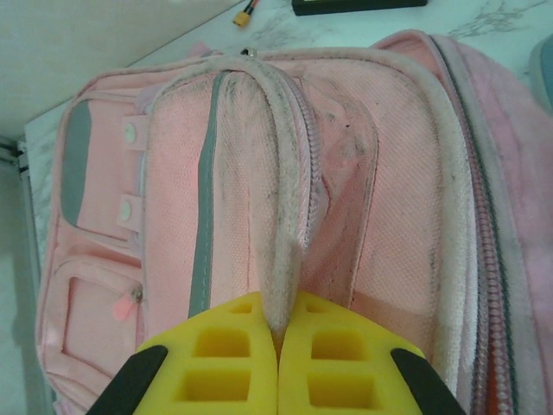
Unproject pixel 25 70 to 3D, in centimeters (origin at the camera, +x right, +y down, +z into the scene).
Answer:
(-30.7, -16.7, 41.2)

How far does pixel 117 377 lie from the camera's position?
55 mm

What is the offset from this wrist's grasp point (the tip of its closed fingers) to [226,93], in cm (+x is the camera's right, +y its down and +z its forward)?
(-1.5, -6.3, 0.4)

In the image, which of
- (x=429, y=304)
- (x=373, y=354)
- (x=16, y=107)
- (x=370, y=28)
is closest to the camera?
(x=373, y=354)

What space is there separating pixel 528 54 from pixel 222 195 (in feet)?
1.147

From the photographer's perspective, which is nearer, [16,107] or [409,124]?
[409,124]

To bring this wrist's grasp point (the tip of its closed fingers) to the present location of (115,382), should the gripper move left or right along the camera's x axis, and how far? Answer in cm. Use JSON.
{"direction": "left", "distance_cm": 2.7}

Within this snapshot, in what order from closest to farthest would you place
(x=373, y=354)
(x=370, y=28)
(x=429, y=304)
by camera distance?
(x=373, y=354) < (x=429, y=304) < (x=370, y=28)

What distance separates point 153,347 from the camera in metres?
0.063

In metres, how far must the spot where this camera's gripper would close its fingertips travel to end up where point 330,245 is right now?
0.024

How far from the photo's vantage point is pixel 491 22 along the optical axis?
324mm

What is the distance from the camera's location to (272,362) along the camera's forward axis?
0.197 feet

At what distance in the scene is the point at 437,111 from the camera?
0.294 ft

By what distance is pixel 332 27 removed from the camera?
14.65 inches

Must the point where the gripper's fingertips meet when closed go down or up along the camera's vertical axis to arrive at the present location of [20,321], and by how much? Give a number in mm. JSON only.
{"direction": "down", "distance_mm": 123}

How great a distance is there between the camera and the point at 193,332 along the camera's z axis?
0.069 meters

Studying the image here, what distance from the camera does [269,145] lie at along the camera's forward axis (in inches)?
3.32

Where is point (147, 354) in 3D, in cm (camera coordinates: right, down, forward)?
(-2.3, 2.7, 6.1)

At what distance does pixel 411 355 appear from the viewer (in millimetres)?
62

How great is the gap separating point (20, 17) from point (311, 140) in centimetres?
42.5

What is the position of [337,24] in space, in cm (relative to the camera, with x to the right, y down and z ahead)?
(6.9, -20.0, 37.1)

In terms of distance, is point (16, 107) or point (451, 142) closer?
point (451, 142)

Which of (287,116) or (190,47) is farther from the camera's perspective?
(190,47)

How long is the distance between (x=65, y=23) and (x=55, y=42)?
3.1 centimetres

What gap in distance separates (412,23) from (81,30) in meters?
0.368

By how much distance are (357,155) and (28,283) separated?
0.516m

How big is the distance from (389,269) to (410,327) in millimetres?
15
